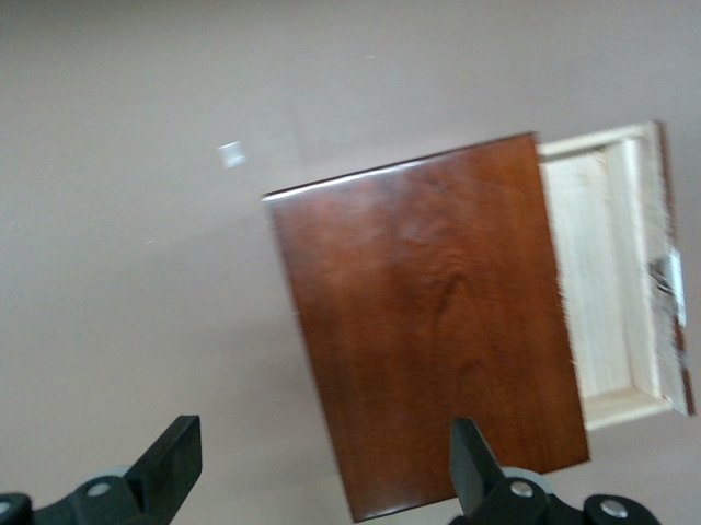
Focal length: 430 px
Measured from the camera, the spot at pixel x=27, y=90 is 55.2 centimeters away.
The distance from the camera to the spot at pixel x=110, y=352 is 60.4 centimeters.
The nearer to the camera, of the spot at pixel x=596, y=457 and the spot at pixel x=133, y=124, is the spot at pixel x=133, y=124.
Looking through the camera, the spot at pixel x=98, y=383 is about 60.9 centimeters away.
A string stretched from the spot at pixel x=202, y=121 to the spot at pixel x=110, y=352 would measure 35.2 centimeters.
